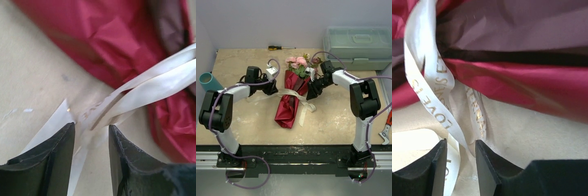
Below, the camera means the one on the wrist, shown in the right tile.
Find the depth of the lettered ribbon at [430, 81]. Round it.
13 centimeters

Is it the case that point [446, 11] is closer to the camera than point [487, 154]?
no

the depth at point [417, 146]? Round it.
21 centimeters

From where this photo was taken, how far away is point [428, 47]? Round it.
12 centimeters

